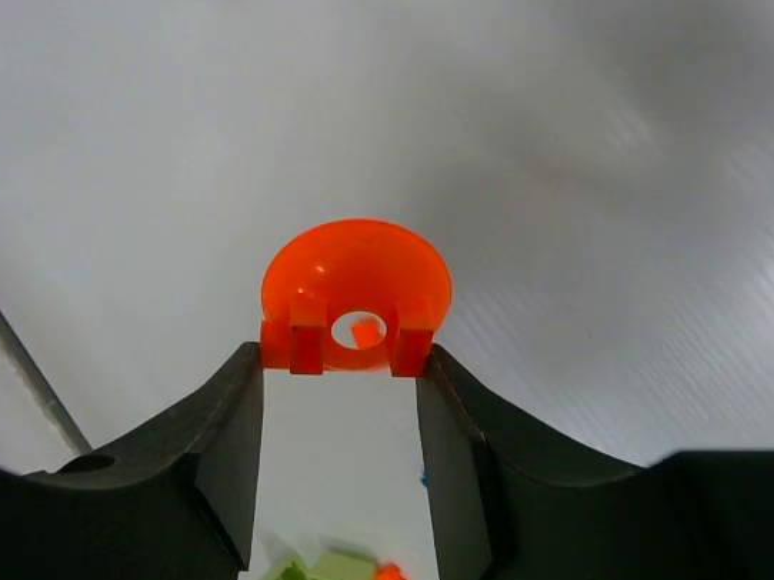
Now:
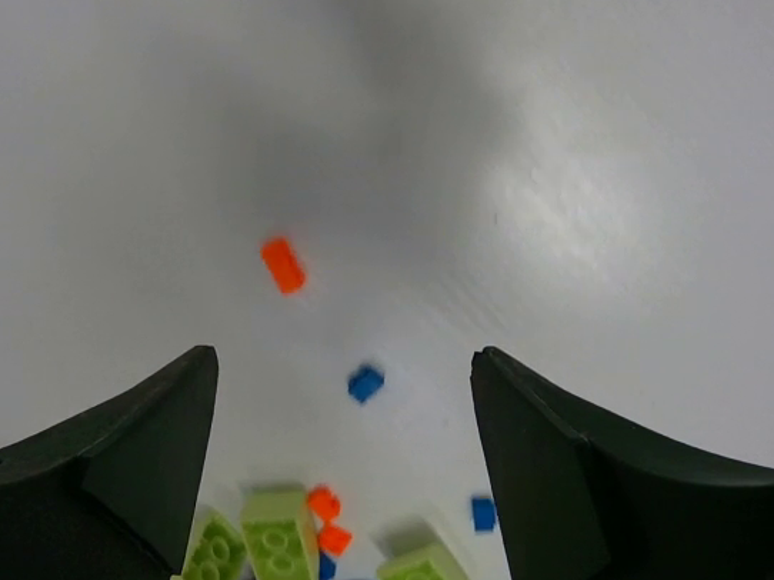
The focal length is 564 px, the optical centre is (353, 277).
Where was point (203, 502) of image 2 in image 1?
[288, 542]
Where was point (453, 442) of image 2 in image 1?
hidden
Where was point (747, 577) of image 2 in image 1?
on the gripper
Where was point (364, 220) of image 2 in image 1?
[450, 313]
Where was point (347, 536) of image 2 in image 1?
out of view
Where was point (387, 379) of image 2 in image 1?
hidden
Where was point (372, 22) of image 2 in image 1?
[467, 122]
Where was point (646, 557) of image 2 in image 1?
on the gripper
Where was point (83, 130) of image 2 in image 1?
[222, 201]
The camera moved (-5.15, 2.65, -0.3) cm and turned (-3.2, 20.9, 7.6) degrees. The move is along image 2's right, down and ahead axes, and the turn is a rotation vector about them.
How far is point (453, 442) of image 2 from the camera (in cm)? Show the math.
Match in image 1: hidden, so can't triangulate
Depth ≈ 27.7 cm
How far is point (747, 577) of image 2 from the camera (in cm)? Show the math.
Match in image 1: it moves with the camera, so can't triangulate
Depth ≈ 5.2 cm
